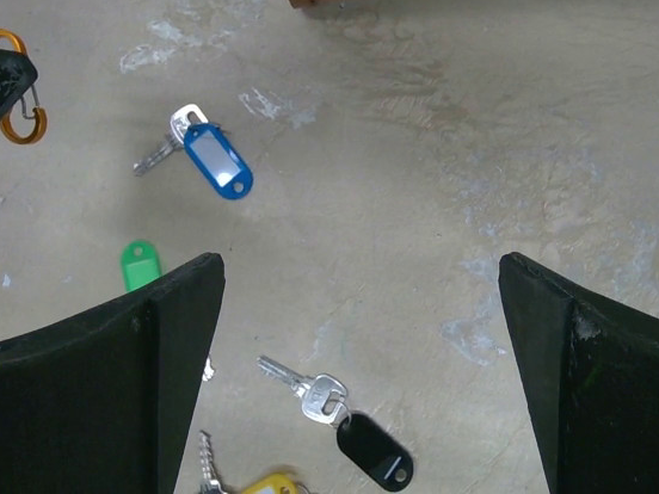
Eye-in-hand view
### How wide does the hand have to open to take the blue-tagged key located at column 210, row 150 (centimetres)?
2.2

### Tell me the actual length of the blue-tagged key located at column 210, row 150. Give it in centimetres.
5.0

### what is distance between the blue-tagged key located at column 210, row 150 and the green-tagged key located at column 139, row 261
Give it in centimetres.
7.5

